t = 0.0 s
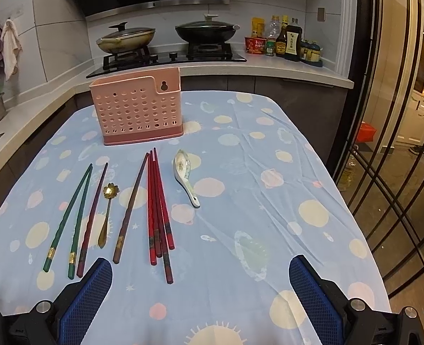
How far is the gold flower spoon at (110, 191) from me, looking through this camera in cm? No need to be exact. around 33 cm
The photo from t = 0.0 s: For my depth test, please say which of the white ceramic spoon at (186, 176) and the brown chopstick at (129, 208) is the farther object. the white ceramic spoon
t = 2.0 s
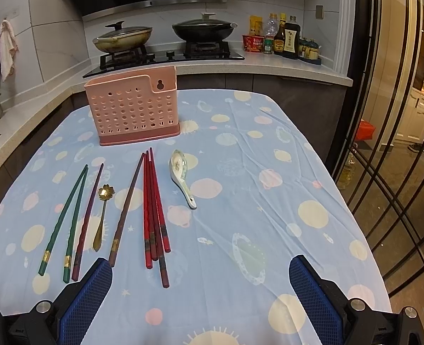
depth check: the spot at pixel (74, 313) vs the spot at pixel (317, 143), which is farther the spot at pixel (317, 143)
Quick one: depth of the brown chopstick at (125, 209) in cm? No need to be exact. around 30 cm
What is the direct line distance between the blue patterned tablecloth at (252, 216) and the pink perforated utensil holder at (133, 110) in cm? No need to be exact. around 31 cm
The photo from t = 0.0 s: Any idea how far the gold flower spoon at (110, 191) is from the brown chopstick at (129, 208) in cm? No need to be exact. around 5 cm
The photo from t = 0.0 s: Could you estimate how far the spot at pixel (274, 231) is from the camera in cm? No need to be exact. around 29 cm
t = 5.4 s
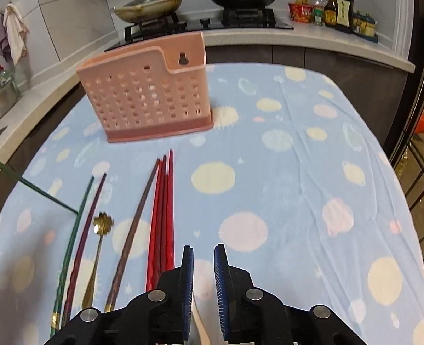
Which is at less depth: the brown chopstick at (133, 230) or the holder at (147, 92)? the brown chopstick
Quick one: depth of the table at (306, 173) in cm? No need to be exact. around 26 cm
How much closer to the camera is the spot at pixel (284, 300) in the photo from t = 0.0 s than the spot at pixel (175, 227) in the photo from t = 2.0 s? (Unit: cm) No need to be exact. 8 cm
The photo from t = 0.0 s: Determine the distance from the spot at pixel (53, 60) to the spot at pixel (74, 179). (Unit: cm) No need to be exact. around 87 cm
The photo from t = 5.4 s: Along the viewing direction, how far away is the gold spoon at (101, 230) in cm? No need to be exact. around 23 cm
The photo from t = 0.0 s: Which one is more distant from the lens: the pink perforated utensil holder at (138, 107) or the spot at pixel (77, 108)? the spot at pixel (77, 108)
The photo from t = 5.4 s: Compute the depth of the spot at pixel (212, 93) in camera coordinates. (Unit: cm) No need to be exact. around 42 cm
